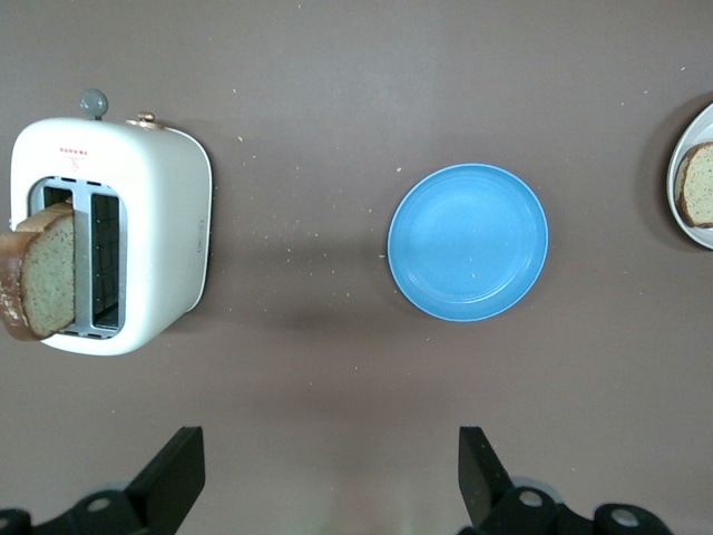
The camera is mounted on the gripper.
**Question:** Suppose a robot drags the white toaster a little to the left. Relative to the image, is that away from the centre or toward the centre?
A. away from the centre
B. toward the centre
**Answer:** A

**Question:** To fix the centring error on the white toaster, should the camera be rotated left or right?
A. left
B. right
**Answer:** A

